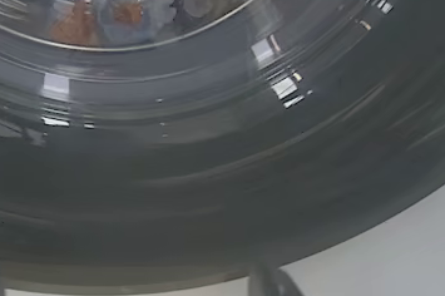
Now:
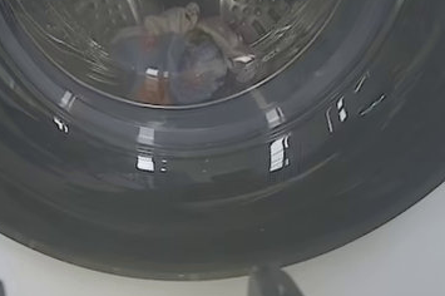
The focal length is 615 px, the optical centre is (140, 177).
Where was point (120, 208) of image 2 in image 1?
[33, 192]
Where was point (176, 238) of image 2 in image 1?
[109, 240]
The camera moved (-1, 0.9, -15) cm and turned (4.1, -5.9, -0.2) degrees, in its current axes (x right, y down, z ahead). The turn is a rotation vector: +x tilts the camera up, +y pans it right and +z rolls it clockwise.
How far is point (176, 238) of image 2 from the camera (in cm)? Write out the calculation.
In image 1: (109, 240)
Lens distortion: small
With the camera's turn undone = (109, 240) rotated by (-4.1, 5.9, 0.2) degrees = (172, 285)
Disparity in y = 285 − 238 = 47 px
Pixels from centre = 285 − 177 = 108 px
Depth = (focal length × move down − pixels from centre × move ahead) ÷ disparity = (615 × 0.9 − 108 × (-15)) ÷ 47 = (553.5 − (-1620)) ÷ 47 = 2173.5 ÷ 47 = 46.2 cm
